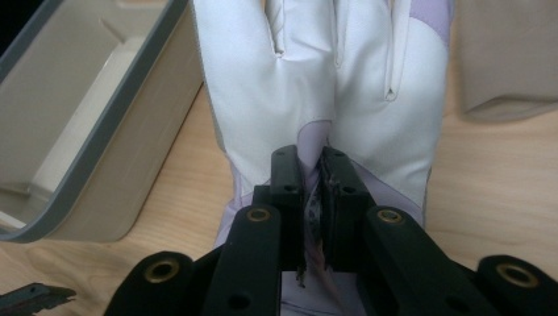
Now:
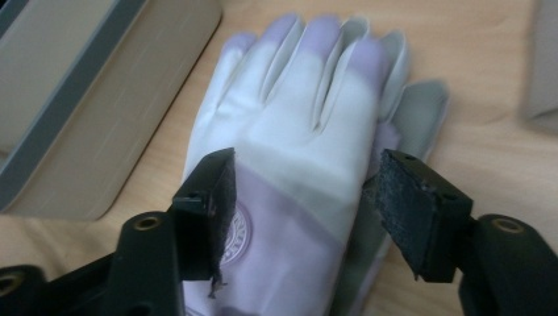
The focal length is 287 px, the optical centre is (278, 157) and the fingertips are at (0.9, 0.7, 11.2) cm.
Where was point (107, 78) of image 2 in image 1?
[136, 109]
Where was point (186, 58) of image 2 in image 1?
[192, 87]
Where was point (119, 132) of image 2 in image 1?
[142, 155]
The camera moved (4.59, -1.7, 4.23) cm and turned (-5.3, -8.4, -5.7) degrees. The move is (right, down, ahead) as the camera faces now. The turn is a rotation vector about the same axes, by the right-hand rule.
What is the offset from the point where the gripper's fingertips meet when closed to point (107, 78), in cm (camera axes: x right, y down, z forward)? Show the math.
Match in image 1: (136, 109)
Lens distortion: small
Without the rotation = (136, 109) rotated by (5.3, 8.4, 5.7) degrees = (189, 73)
Disparity in x = 189 - 107 = 82 px
Pixels from centre = 189 - 278 = -89 px
Depth = (focal length × move right - pixels from centre × move ahead) / disparity = (287 × 4.59 - (-89) × 4.23) / 82 = (1317.33 - (-376.47)) / 82 = 1693.8 / 82 = 20.7 cm
Right of the camera ≈ -12.5 cm
Down from the camera ≈ -5.8 cm
Offset = (right, down, depth) - fingertips = (-12.5, -5.8, 20.7) - (0.9, 0.7, 11.2) = (-13.4, -6.5, 9.5) cm
Is that point where the fingertips would close? no
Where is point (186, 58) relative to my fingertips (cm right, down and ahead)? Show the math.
Match in image 1: (192, 87)
Lens distortion: small
Without the rotation = (192, 87) rotated by (5.3, 8.4, 5.7) degrees = (243, 55)
Disparity in x = 243 - 186 = 57 px
Pixels from centre = 243 - 278 = -35 px
Depth = (focal length × move right - pixels from centre × move ahead) / disparity = (287 × 4.59 - (-35) × 4.23) / 57 = (1317.33 - (-148.05)) / 57 = 1465.38 / 57 = 25.7 cm
Right of the camera = (x - centre x) × depth / focal length = (186 - 278) × 25.7 / 287 = -8.2 cm
Down from the camera = (y - centre y) × depth / focal length = (58 - 157) × 25.7 / 287 = -8.9 cm
Offset = (right, down, depth) - fingertips = (-8.2, -8.9, 25.7) - (0.9, 0.7, 11.2) = (-9.1, -9.6, 14.5) cm
Is that point where the fingertips would close? no
